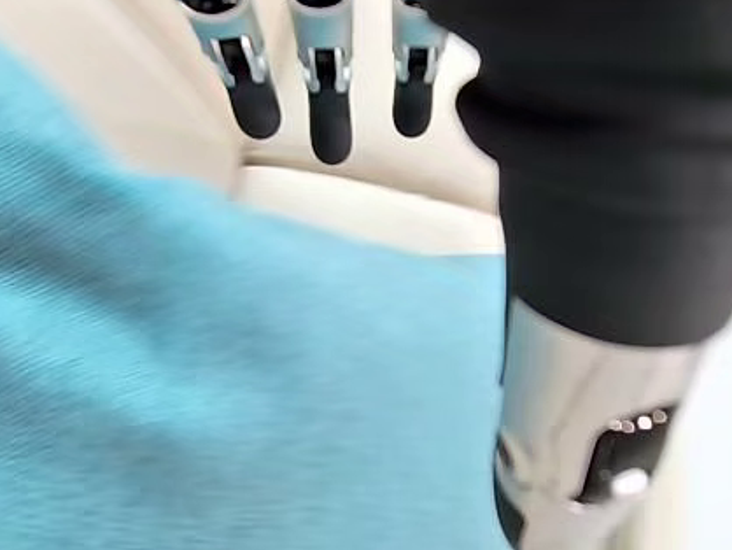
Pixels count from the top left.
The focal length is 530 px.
- How far would I have to move to get from point <526, 151> to point <549, 352> in a straight line in millimetres?
- 28 millimeters
- At what distance from the camera does point <629, 160> appear?
1: 34 millimeters
2: 53 millimeters
3: 14 millimeters
4: 21 millimeters
- 2
- What's the range from the camera to point <510, 319>?
1: 16 millimeters
2: 79 millimeters
3: 36 millimeters
- 2
- Quick one: point <11, 98> nearer the lens than point <549, 352>?
1: No
2: Yes
- 1
